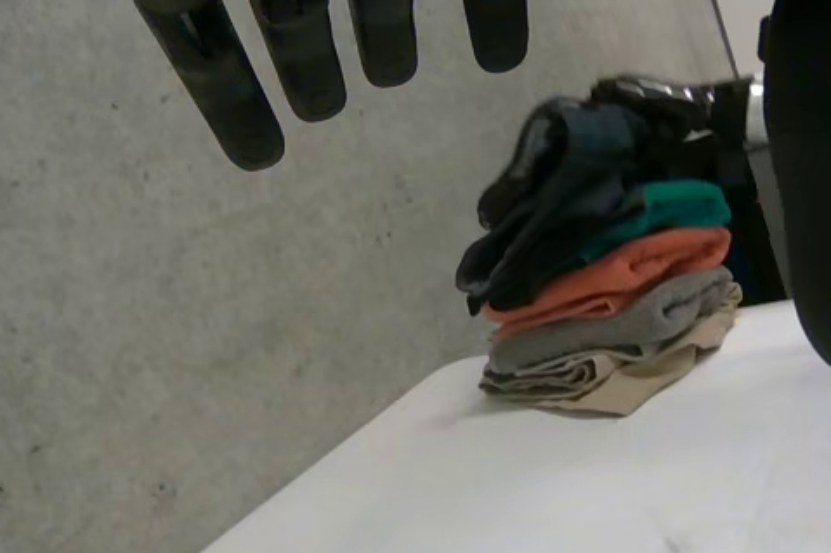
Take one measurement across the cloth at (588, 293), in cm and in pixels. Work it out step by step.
True size ≈ 24.4 cm
Endpoints: (501, 334), (726, 230)
Size in pixels = √((726 − 501)² + (334 − 230)²) = 248 px
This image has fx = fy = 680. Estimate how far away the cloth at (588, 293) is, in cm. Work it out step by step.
Depth = focal length × true size ÷ size in pixels = 680 × 24.4 ÷ 248 = 66.9 cm
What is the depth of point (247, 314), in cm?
77.1
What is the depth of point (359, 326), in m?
0.903
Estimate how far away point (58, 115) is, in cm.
64.7
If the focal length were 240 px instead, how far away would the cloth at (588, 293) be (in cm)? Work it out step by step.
Depth = focal length × true size ÷ size in pixels = 240 × 24.4 ÷ 248 = 23.6 cm
